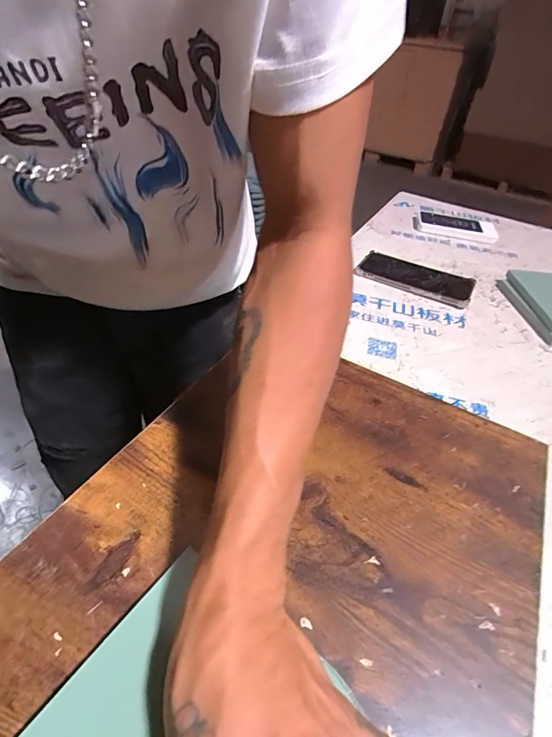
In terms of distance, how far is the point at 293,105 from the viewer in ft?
0.678

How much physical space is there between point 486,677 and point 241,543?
0.173 meters

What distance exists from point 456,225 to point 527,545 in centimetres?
61.4

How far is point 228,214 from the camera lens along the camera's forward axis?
288mm

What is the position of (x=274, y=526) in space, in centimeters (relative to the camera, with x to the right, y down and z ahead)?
(-0.1, 8.9, 22.0)

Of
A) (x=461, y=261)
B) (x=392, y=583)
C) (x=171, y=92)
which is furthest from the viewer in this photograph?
(x=461, y=261)

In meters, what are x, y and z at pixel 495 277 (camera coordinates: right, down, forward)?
(0.340, -0.141, 0.606)

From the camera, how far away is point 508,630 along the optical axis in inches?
10.04

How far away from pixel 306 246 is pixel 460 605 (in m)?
0.262

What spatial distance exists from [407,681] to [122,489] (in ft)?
0.748

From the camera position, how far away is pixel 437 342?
484 millimetres

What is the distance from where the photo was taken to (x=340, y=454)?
0.345 metres

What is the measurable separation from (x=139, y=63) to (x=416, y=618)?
36.6cm

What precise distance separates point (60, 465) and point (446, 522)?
0.540 metres

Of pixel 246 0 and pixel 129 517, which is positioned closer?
pixel 246 0

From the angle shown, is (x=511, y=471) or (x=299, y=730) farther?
(x=511, y=471)

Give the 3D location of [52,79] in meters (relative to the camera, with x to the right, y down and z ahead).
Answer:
(-0.110, -0.141, 0.192)

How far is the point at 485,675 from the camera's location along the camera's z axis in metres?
0.236

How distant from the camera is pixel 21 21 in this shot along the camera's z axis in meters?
0.171

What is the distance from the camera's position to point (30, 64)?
0.185 metres

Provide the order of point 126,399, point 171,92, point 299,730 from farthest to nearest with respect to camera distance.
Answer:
point 126,399 > point 171,92 > point 299,730

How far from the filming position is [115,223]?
0.326 metres

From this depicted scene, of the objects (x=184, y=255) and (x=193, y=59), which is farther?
(x=184, y=255)
